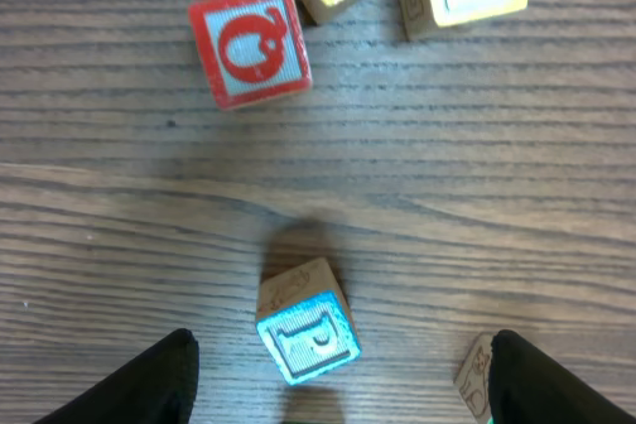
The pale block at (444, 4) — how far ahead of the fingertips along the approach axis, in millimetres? approx. 62 millimetres
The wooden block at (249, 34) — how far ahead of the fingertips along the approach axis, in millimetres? approx. 55 millimetres
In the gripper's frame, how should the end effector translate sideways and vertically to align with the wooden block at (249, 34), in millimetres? left: 25 millimetres, up: 65 millimetres
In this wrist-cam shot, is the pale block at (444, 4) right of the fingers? yep
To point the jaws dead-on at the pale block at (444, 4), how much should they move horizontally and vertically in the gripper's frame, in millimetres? right: 32 millimetres, up: 73 millimetres
